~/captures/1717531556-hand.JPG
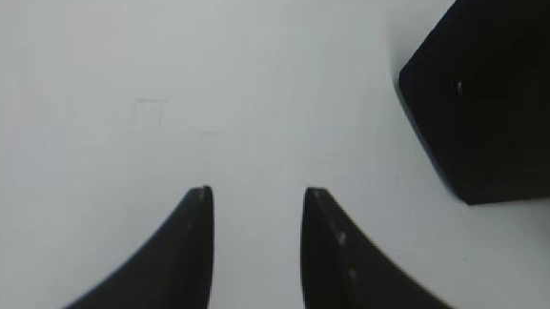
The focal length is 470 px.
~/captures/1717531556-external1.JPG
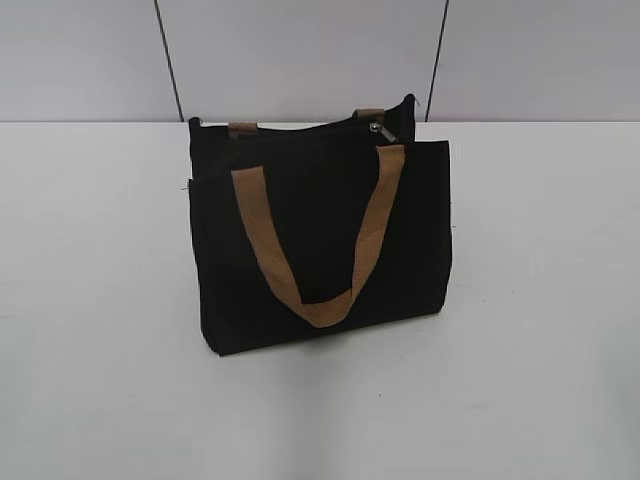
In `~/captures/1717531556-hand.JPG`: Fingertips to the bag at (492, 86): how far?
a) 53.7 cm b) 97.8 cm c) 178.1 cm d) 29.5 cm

d

